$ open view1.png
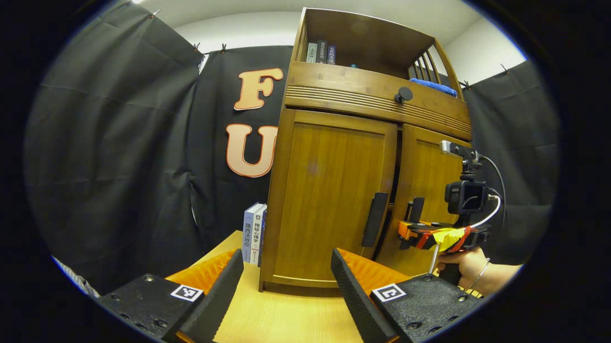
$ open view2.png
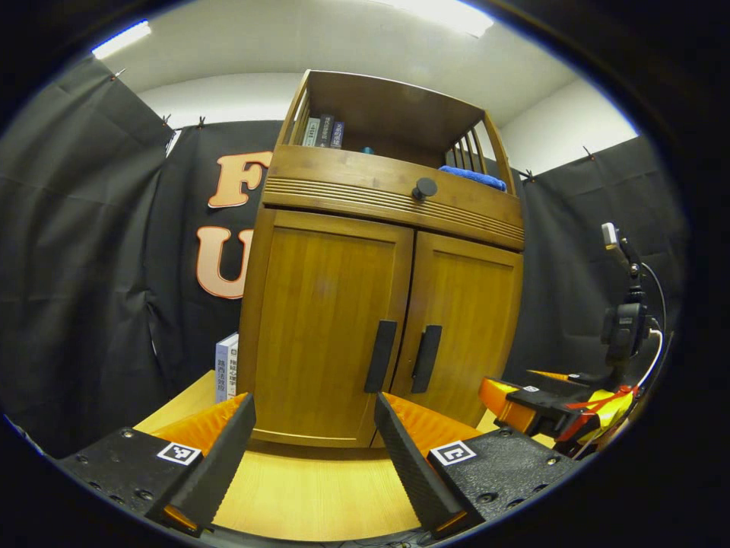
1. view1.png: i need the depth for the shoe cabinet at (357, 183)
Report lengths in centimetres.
Seen from the camera, the shoe cabinet at (357, 183) lies at a depth of 38.0 centimetres.
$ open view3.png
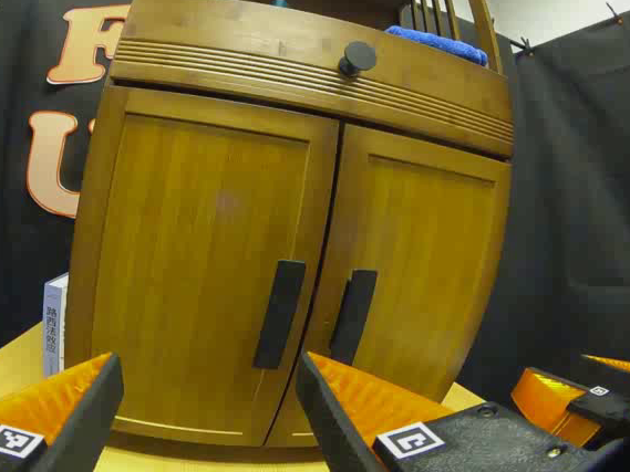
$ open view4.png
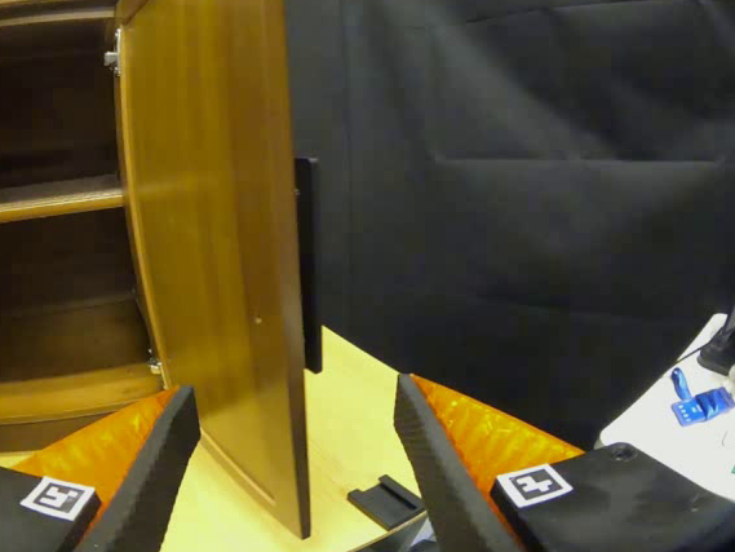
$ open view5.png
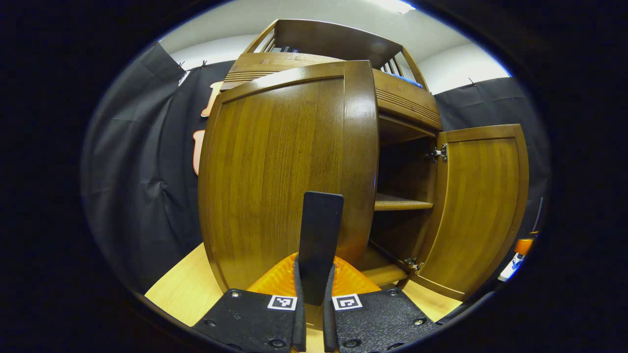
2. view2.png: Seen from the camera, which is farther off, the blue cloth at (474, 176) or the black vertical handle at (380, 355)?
Between the blue cloth at (474, 176) and the black vertical handle at (380, 355), the one lying at greater depth is the blue cloth.
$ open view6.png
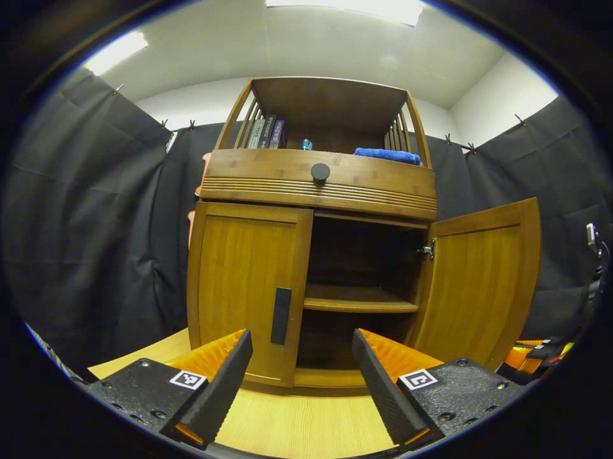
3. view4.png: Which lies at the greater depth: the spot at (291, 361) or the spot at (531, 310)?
Ranking the spot at (291, 361) and the spot at (531, 310) by depth, the farther comes out as the spot at (531, 310).
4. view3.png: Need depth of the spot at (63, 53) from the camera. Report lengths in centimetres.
Relative to the camera, the spot at (63, 53) sits at a depth of 66.3 centimetres.
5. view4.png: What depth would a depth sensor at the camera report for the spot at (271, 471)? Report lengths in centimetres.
Measured from the camera, the spot at (271, 471) is 25.8 centimetres away.
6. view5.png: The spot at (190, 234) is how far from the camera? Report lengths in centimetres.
The distance between the camera and the spot at (190, 234) comes out to 80.2 centimetres.
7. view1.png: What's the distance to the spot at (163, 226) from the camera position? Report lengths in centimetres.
Along the camera's viewing axis, the spot at (163, 226) is 72.4 centimetres out.
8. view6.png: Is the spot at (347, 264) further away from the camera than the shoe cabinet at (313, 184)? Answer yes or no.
Yes
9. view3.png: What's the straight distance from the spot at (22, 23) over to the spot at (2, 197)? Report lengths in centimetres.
Going straight from the spot at (22, 23) to the spot at (2, 197) covers 62.3 centimetres.
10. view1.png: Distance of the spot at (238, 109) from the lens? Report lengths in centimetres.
Measured from the camera, the spot at (238, 109) is 90.0 centimetres away.
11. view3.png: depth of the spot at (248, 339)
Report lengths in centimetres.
From the lens, the spot at (248, 339) is about 31.6 centimetres away.
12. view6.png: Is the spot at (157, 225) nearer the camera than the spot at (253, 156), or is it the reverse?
In the comparison between the spot at (157, 225) and the spot at (253, 156), the closer to the camera is the spot at (253, 156).
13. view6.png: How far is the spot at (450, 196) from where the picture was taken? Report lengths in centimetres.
The spot at (450, 196) has a depth from the camera of 86.2 centimetres.
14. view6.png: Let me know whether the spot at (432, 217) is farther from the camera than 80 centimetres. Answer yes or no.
No
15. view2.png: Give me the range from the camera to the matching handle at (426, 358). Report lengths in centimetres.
The matching handle at (426, 358) appears at a camera distance of 38.5 centimetres.
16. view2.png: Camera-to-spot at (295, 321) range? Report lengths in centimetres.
The estimated depth of the spot at (295, 321) from the camera is 36.4 centimetres.
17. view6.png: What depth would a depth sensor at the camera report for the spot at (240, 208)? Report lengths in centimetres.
From where the picture was taken, the spot at (240, 208) is about 41.8 centimetres away.
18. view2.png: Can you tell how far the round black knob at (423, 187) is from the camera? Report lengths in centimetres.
The round black knob at (423, 187) is at a depth of 39.1 centimetres.
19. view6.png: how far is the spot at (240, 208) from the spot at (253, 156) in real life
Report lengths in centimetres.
The real-world distance between the spot at (253, 156) and the spot at (240, 208) is approximately 14.6 centimetres.
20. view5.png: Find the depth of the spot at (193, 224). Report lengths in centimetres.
The distance from the camera to the spot at (193, 224) is 80.6 centimetres.
